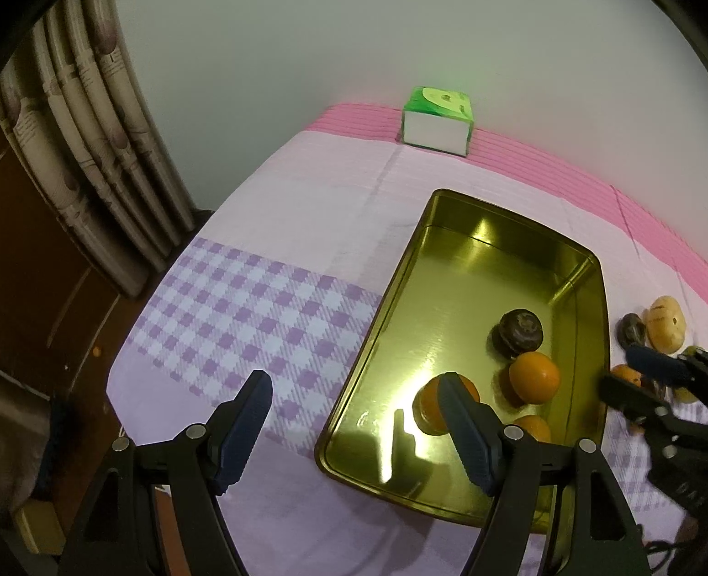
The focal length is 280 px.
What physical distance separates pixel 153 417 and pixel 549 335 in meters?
0.347

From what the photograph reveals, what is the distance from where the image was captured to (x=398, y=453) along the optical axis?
0.161 metres

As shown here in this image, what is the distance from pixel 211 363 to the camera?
0.654ft

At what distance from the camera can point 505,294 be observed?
225mm

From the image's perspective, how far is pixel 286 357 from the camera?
0.202 meters

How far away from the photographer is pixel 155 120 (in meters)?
0.616

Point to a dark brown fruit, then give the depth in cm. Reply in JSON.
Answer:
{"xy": [520, 326], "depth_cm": 18.3}

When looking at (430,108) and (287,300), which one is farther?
(430,108)

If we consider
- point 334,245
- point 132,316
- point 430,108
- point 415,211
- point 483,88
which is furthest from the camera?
point 132,316

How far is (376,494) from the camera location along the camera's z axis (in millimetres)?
109

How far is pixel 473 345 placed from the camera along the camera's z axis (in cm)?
20.1

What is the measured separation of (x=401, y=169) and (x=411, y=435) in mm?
293

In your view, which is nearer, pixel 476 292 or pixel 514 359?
pixel 514 359

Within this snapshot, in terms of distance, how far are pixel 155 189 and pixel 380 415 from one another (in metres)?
1.027

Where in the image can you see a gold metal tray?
[398,283]

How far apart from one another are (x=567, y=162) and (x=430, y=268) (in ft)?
1.342

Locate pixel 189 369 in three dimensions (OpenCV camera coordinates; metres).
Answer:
(-0.135, 0.065, 0.196)

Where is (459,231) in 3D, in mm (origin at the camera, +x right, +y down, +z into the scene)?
(104, -56, 260)

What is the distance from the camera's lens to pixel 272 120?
549 mm
